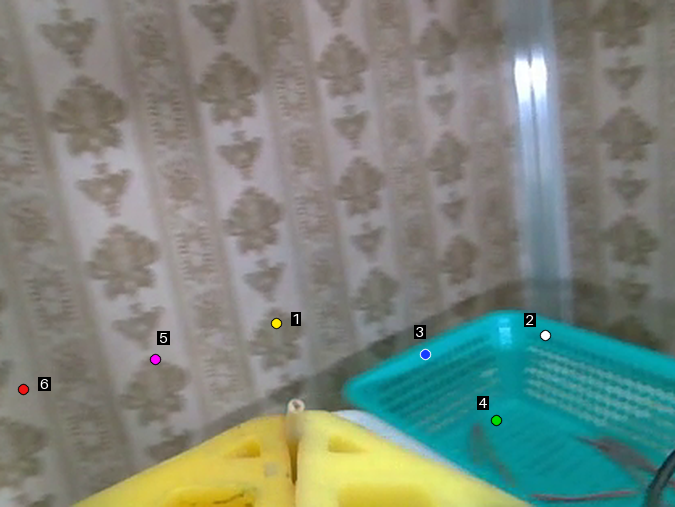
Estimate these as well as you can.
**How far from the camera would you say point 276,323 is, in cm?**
Approx. 68.3 centimetres

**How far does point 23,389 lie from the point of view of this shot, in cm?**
Approx. 53.6 centimetres

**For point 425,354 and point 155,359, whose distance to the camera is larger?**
Point 425,354

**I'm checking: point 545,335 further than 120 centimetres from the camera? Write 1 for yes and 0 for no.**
0

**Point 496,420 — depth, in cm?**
Approx. 75.8 centimetres

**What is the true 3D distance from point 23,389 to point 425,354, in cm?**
Approx. 42.0 centimetres

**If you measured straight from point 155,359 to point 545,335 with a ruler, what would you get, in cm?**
Approx. 43.8 centimetres

